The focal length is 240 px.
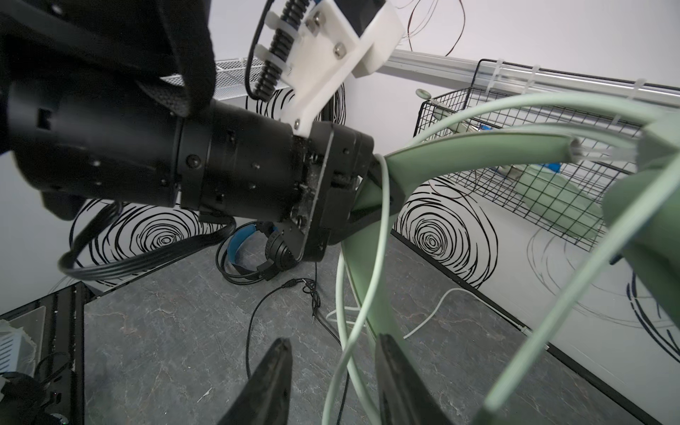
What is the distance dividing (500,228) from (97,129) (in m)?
0.62

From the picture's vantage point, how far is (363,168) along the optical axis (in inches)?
4.82

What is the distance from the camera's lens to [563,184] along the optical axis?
0.903ft

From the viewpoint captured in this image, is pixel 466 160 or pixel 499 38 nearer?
pixel 466 160

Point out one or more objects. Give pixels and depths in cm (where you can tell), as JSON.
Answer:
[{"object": "black headphones", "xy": [250, 250], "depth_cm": 64.4}, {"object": "pale cord", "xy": [341, 316]}]

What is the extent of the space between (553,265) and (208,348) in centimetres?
68.2

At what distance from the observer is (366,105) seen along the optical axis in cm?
68.4

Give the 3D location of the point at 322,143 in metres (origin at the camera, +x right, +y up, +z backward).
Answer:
(-0.005, 0.030, -0.111)

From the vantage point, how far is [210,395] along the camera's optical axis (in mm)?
404

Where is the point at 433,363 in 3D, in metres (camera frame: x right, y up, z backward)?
(0.191, -0.269, -0.447)

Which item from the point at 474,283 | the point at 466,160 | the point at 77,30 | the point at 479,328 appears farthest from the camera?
the point at 474,283

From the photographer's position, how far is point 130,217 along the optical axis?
56.5 cm

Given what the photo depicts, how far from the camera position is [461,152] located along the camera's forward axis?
5.55 inches

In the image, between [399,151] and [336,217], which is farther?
[399,151]

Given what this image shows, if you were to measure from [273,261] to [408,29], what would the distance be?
0.56m

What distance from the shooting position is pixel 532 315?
51.1cm

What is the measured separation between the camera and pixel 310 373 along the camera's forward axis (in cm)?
43.1

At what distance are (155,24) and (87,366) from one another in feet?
2.03
